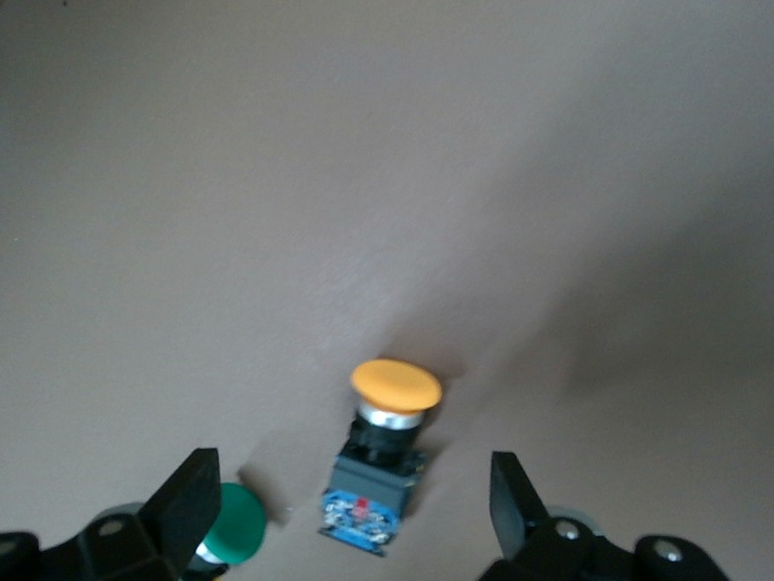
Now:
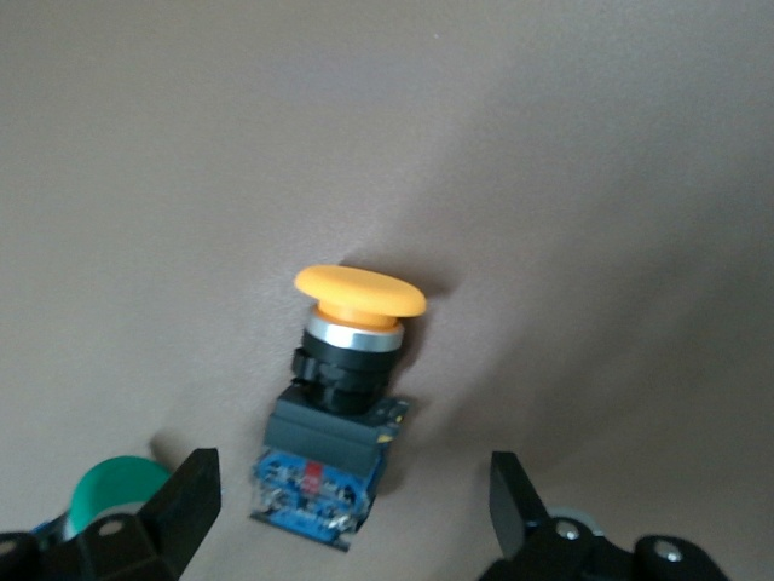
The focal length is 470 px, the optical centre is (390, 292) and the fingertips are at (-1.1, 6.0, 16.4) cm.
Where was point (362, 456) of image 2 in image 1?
[395, 495]
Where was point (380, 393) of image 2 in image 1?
[407, 451]
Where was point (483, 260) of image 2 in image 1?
[485, 351]
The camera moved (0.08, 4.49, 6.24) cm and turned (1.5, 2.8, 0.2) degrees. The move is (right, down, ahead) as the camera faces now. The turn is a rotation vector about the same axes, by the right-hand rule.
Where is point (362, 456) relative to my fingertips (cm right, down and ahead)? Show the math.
In image 1: (395, 495)
Lens distortion: small
With the camera's turn undone = (395, 495) rotated by (-1.5, -2.8, -0.2) degrees = (373, 510)
Shift in y = 510 − 456 = 54 px
Pixels from centre = 510 − 292 = 218 px
Depth = (focal length × move down − pixels from centre × move ahead) / shift = (470 × 4.49 − 218 × 6.24) / 54 = (2110.3 − 1360.32) / 54 = 749.98 / 54 = 13.9 cm
Right of the camera = (x − centre x) × depth / focal length = (362 − 390) × 13.9 / 470 = -0.8 cm
Down from the camera = (y − centre y) × depth / focal length = (456 − 292) × 13.9 / 470 = 4.9 cm
From the fingertips = (right, down, depth) − fingertips = (-0.8, 4.9, 13.9) − (-1.1, 6.0, 16.4) = (0.3, -1.1, -2.5) cm
Would closing now pinch that exact spot? maybe
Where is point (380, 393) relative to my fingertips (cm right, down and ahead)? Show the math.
In image 1: (407, 451)
Lens distortion: small
With the camera's turn undone = (407, 451) rotated by (-1.5, -2.8, -0.2) degrees = (385, 465)
Shift in y = 465 − 393 = 72 px
Pixels from centre = 465 − 292 = 173 px
Depth = (focal length × move down − pixels from centre × move ahead) / shift = (470 × 4.49 − 173 × 6.24) / 72 = (2110.3 − 1079.52) / 72 = 1030.78 / 72 = 14.3 cm
Right of the camera = (x − centre x) × depth / focal length = (380 − 390) × 14.3 / 470 = -0.3 cm
Down from the camera = (y − centre y) × depth / focal length = (393 − 292) × 14.3 / 470 = 3.1 cm
From the fingertips = (right, down, depth) − fingertips = (-0.3, 3.1, 14.3) − (-1.1, 6.0, 16.4) = (0.8, -2.9, -2.1) cm
Would closing now pinch that exact spot? no
